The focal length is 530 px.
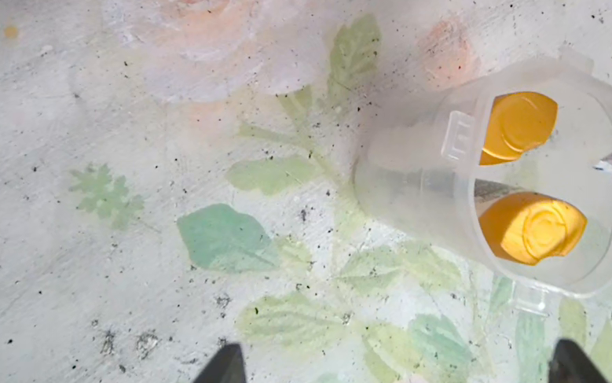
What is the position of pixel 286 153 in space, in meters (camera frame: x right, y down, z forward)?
(-0.009, -0.021, 0.297)

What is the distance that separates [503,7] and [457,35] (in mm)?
42

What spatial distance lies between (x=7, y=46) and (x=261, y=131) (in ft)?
0.40

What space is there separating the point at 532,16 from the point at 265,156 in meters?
0.20

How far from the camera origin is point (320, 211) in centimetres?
30.3

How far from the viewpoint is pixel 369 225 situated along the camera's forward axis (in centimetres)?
30.9

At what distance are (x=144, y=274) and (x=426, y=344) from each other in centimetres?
15.7

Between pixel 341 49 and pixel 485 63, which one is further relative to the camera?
pixel 485 63

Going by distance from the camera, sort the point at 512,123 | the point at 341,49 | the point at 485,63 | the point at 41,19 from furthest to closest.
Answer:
the point at 485,63
the point at 341,49
the point at 41,19
the point at 512,123

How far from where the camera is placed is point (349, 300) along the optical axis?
1.013 feet

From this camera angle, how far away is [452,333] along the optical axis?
32.3 centimetres

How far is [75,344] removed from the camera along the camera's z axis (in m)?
0.28

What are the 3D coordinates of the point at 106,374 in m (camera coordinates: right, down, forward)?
(-0.087, 0.074, 0.284)

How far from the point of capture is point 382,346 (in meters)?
0.31

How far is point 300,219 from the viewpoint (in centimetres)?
30.0

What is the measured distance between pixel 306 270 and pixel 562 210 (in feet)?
0.48

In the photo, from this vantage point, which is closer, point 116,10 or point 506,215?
point 506,215

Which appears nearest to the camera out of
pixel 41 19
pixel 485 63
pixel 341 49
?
pixel 41 19

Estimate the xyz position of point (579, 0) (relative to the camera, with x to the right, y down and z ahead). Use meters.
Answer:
(0.196, -0.126, 0.336)

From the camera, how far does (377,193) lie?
0.28 meters

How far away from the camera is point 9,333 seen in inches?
10.83

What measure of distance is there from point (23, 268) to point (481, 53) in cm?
26.3

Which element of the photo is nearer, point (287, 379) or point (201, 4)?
point (201, 4)
